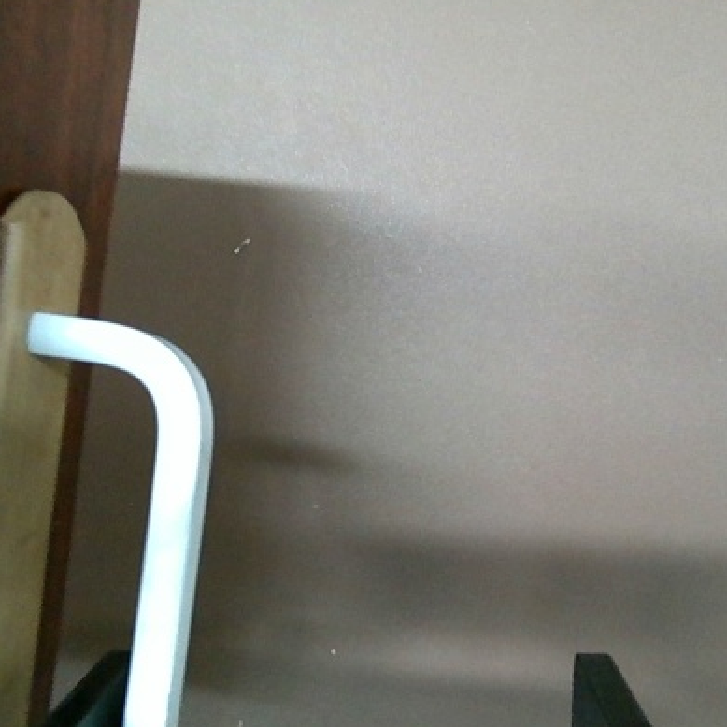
Q1. How far must the arm move sideways so the gripper is aligned with the white bar handle?
A1. left: 1.2 inches

Q2. How far vertically does the white bar handle sit from the gripper's forward line, in the gripper's own frame?
A2. up: 2.8 inches

Q3. Camera distance of the white bar handle?
A3. ~4.8 inches

